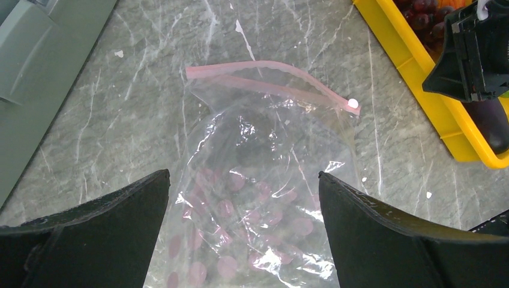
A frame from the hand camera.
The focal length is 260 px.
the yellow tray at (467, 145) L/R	Right
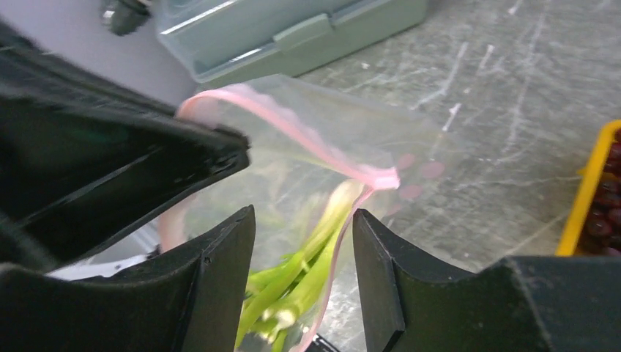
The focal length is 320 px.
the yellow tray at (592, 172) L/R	Right
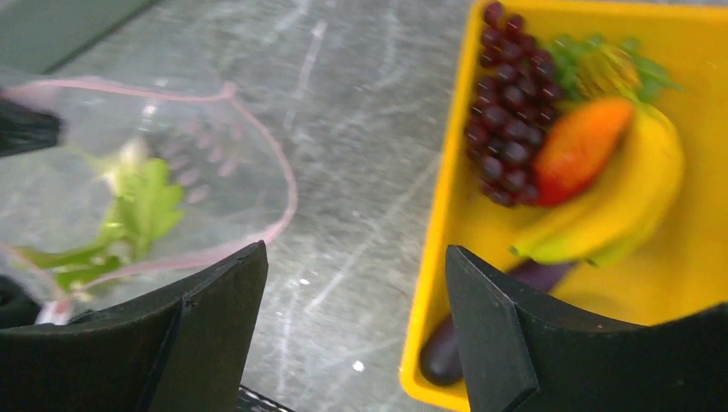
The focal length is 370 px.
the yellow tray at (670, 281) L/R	Right
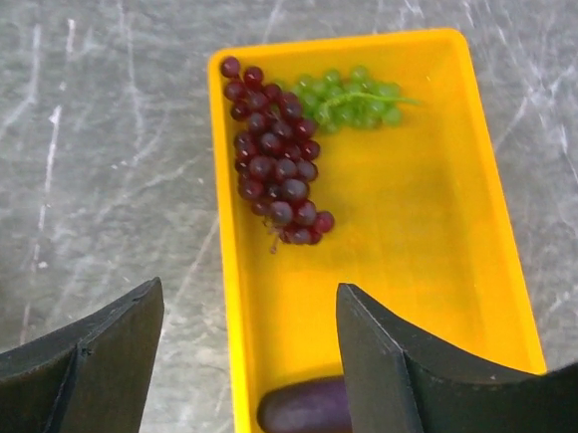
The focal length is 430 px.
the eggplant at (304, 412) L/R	Right
